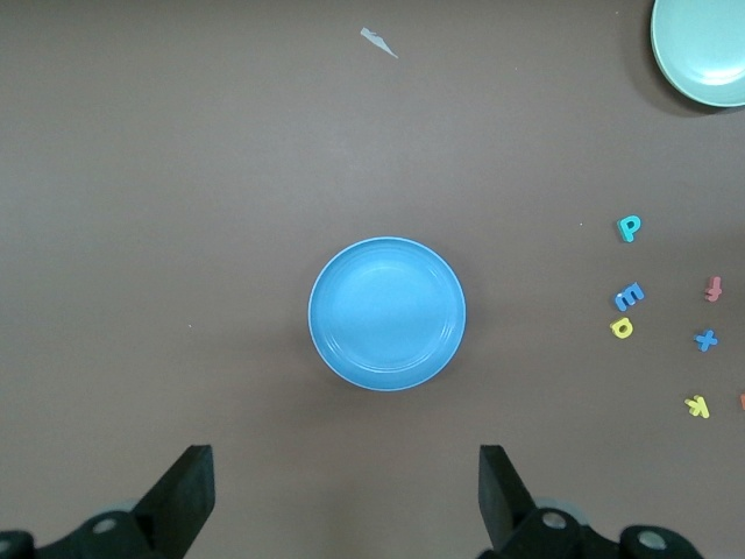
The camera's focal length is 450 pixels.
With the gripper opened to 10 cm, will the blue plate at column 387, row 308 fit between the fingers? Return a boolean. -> false
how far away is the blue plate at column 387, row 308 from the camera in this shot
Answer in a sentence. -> It's roughly 58.1 cm from the lens.
